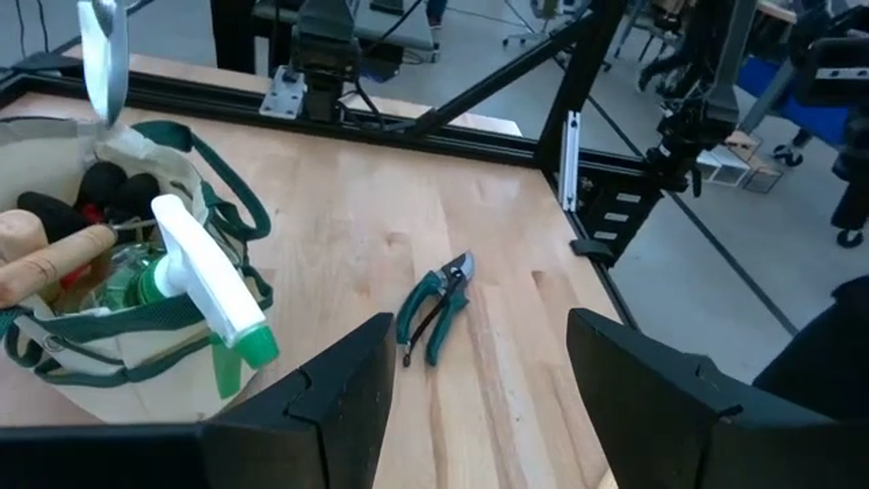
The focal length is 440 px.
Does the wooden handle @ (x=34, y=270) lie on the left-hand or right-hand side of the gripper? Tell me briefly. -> Relative to the end effector, the wooden handle @ (x=34, y=270) falls on the left.
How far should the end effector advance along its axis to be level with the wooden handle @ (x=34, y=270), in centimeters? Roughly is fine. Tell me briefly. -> The axial distance from the jaws to the wooden handle @ (x=34, y=270) is 8 cm.
